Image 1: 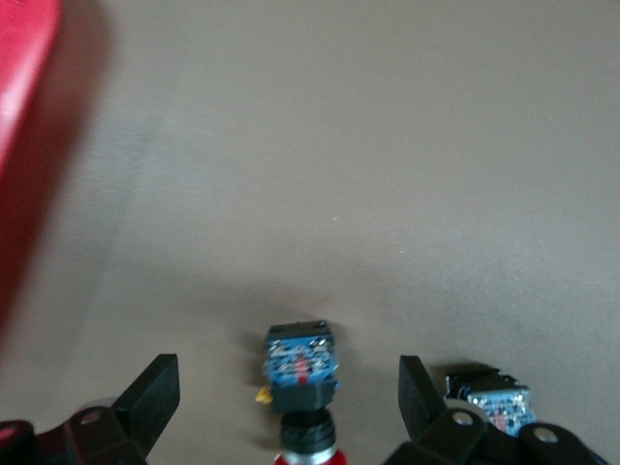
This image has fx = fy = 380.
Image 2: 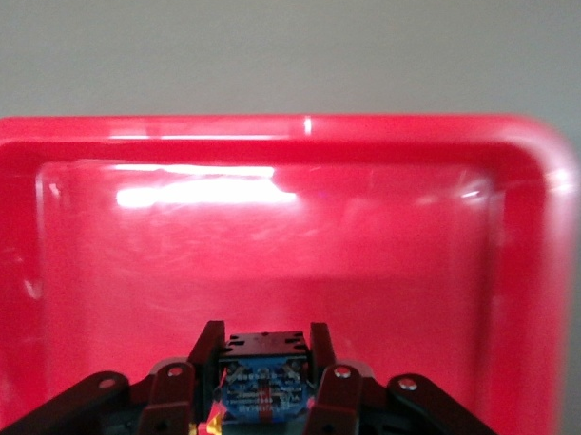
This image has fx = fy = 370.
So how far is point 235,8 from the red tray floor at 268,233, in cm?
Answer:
13.5
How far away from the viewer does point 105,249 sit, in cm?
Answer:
23.7
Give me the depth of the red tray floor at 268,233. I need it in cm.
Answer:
22.4
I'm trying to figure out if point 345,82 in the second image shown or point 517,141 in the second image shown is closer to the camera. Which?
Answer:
point 517,141 in the second image shown
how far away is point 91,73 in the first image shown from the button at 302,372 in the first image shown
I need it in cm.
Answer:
19.1
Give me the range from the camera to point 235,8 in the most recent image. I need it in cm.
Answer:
21.7
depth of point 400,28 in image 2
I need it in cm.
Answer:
20.8
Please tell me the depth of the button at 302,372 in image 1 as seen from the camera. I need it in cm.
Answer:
18.5
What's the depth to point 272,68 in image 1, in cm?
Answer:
20.4
